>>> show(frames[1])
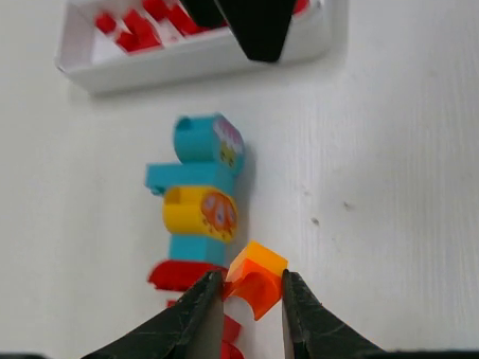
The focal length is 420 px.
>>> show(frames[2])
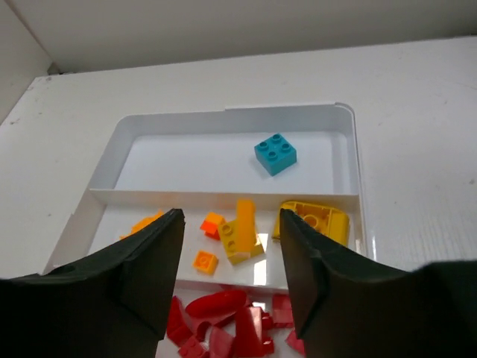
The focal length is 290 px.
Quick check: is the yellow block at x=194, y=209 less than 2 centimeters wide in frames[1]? nope
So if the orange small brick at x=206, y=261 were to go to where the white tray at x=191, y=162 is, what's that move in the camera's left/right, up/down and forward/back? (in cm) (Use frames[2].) left by 2.6 centimeters, up by 9.1 centimeters, forward by 8.1 centimeters
